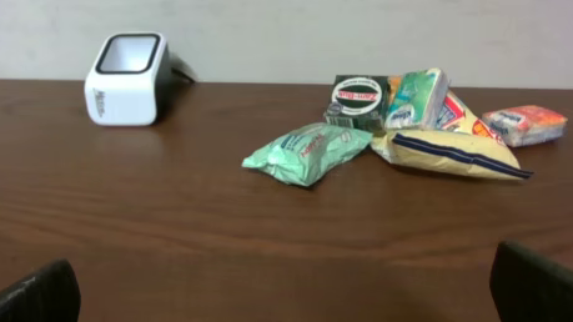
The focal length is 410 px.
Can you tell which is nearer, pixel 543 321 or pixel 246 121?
pixel 543 321

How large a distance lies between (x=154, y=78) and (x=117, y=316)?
291 millimetres

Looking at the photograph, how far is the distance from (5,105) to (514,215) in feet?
2.138

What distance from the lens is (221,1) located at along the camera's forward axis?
0.553m

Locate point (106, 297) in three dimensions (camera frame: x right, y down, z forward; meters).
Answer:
(-0.131, 0.099, 0.295)

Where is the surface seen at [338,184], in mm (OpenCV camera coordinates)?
(52, 22, 406)

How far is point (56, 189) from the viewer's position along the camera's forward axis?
15.80 inches

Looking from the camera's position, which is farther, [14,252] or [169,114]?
[169,114]

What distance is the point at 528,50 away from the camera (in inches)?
22.00

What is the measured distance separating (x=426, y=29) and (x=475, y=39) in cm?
6.9

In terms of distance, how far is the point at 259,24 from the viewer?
1.856 ft

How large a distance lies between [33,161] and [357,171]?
357 mm

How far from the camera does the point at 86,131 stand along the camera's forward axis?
0.499 m

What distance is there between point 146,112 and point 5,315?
44.7 cm

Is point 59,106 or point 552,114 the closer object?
point 552,114

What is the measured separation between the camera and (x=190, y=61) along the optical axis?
1.991 ft

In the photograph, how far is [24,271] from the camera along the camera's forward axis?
0.314 metres

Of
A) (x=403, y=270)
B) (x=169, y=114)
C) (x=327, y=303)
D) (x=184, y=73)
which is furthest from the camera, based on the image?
(x=184, y=73)

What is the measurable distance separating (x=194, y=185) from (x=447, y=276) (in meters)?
0.241

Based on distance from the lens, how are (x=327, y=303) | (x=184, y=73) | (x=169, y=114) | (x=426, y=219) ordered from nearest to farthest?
(x=327, y=303), (x=426, y=219), (x=169, y=114), (x=184, y=73)

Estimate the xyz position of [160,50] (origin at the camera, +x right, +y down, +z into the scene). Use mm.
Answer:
(-163, -143, 512)

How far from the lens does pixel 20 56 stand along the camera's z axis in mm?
625

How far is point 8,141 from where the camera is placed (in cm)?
48.0
